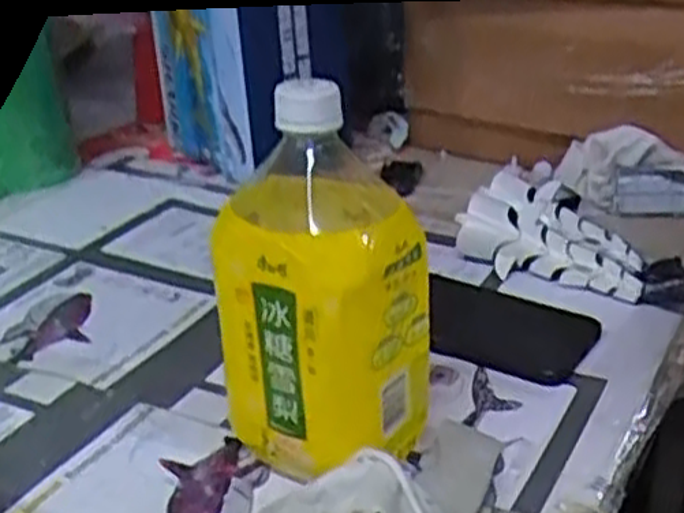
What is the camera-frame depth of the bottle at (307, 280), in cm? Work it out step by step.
Opposite edges: (297, 78), (339, 466)
Real size across the view ≈ 19.6 cm
Apparent size = √((339 − 297)² + (466 − 78)²) = 390 px
Focal length ≈ 950 px
Distance = focal length × real size / apparent size = 950 × 19.6 / 390 = 47.7 cm
